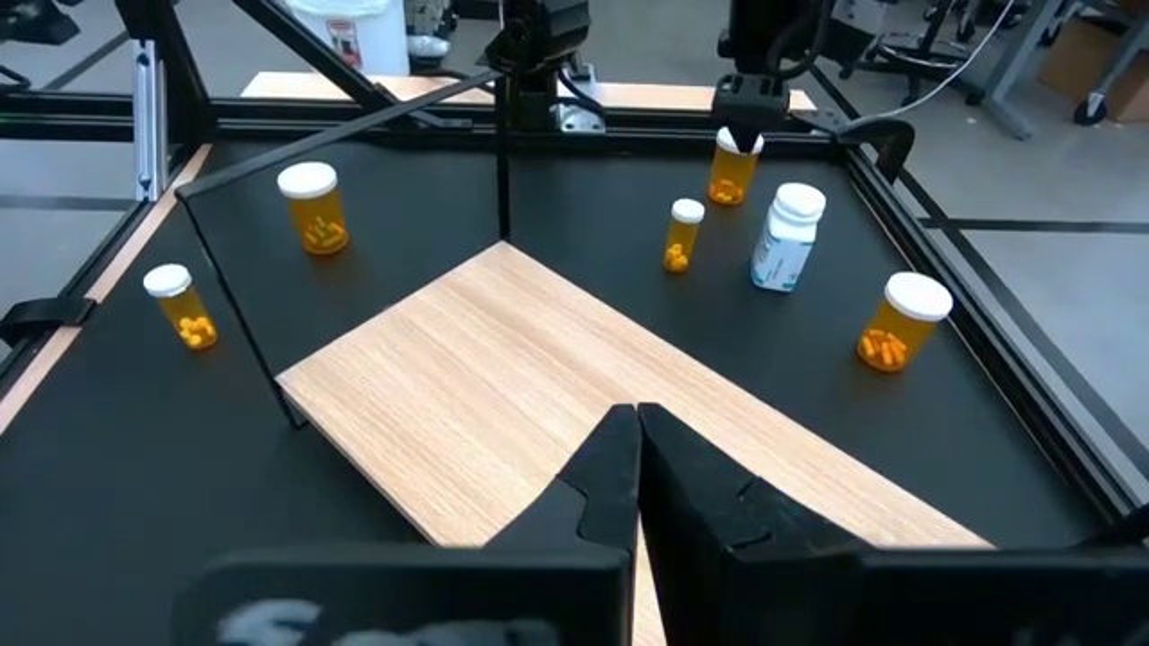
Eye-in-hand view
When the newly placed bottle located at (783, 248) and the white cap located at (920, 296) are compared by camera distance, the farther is the newly placed bottle.
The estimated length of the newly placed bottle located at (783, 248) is 92 millimetres.
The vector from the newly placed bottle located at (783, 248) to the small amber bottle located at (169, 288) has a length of 456 millimetres.
